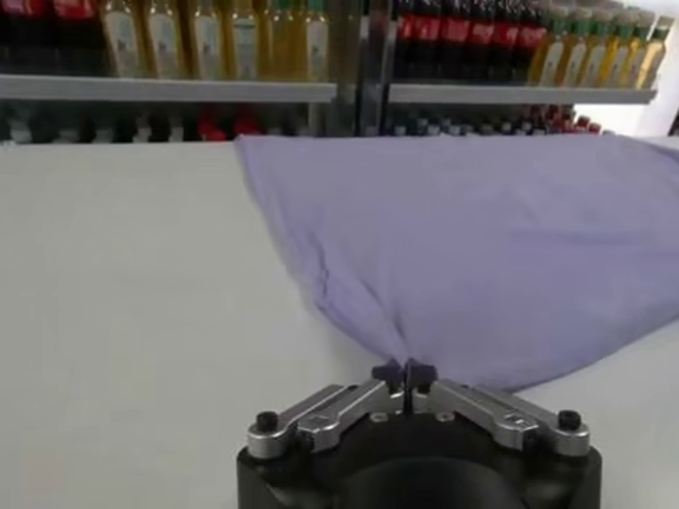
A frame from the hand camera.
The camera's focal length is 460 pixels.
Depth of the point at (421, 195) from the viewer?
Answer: 41.6 cm
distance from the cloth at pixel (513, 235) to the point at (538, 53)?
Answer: 97.8 cm
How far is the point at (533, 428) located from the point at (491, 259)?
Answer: 18.8 cm
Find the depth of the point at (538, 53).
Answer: 112.7 cm
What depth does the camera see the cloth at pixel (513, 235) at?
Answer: 36.7 cm
